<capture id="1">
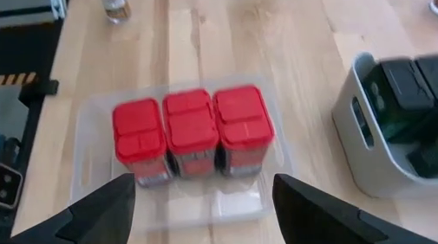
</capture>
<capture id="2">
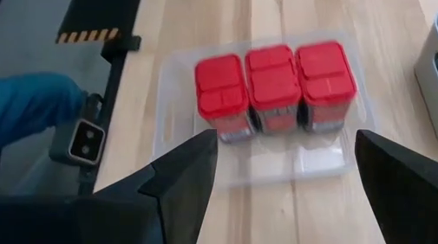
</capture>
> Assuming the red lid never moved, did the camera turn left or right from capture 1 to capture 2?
left
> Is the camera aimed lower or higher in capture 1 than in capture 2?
higher
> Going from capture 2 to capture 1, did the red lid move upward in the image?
no
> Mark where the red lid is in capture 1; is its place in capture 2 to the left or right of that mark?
right
